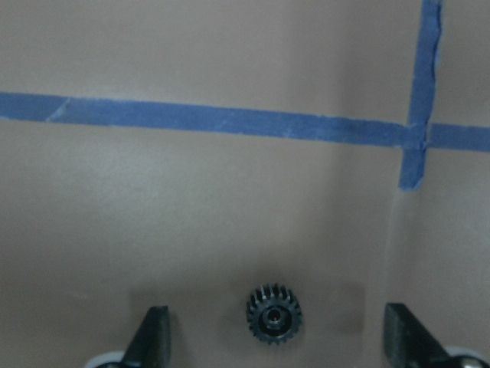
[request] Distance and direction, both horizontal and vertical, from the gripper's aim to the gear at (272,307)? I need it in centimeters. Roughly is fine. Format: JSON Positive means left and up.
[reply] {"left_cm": 0, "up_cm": 1}
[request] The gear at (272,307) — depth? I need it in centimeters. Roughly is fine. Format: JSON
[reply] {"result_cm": 14}
